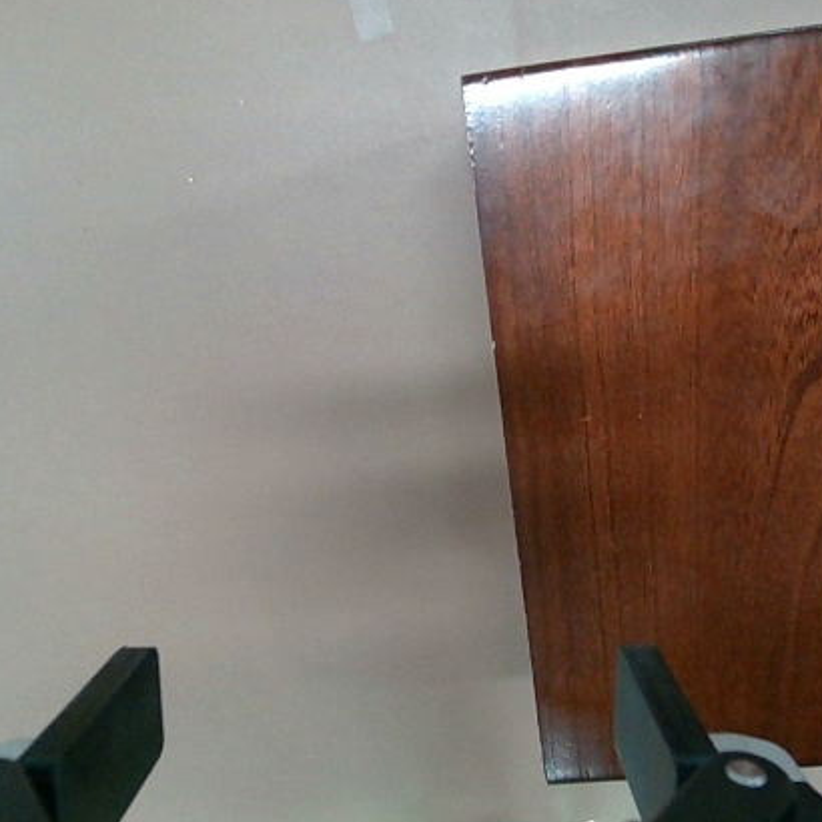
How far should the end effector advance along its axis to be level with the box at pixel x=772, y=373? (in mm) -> 178
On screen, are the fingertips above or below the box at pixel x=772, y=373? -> below
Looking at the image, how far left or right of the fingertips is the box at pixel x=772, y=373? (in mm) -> 155 right
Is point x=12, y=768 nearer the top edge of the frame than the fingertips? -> no
